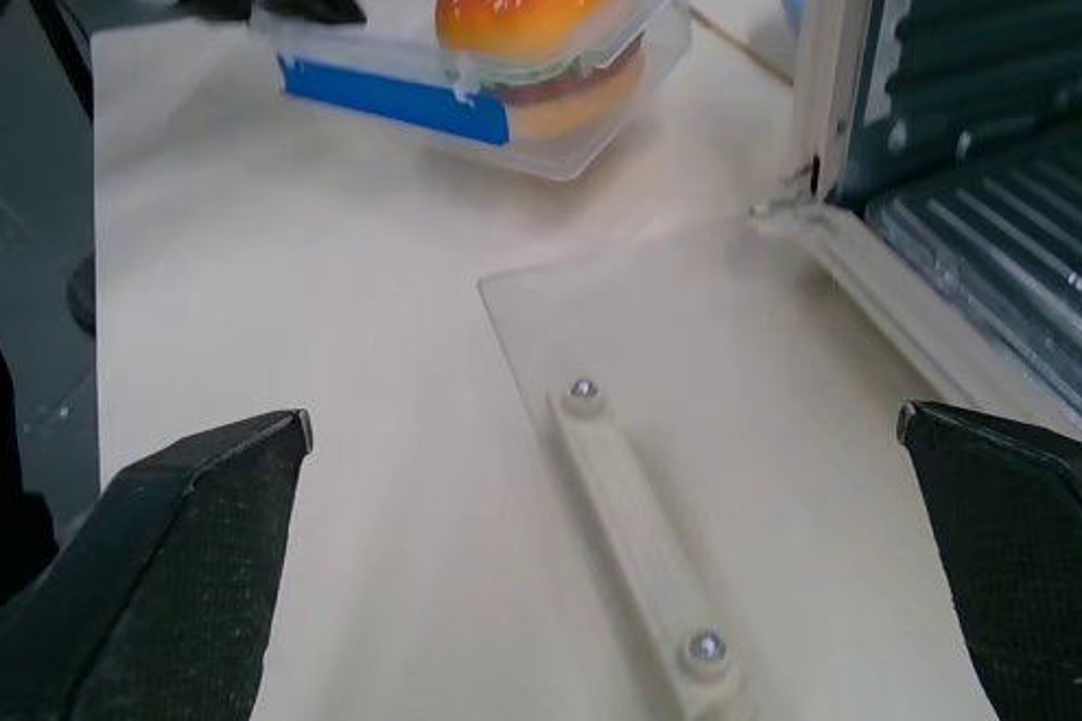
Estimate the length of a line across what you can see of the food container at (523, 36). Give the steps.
True size ≈ 21.3 cm
Opposite edges: (254, 20), (686, 46)
Size in pixels = √((686 − 254)² + (46 − 20)²) = 433 px
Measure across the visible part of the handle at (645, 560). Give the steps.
True size ≈ 2.2 cm
Opposite edges: (617, 573), (682, 546)
Size in pixels = √((682 − 617)² + (573 − 546)²) = 70 px
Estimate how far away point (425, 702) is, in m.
0.254
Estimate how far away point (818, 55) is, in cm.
31.9
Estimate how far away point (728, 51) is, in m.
0.520
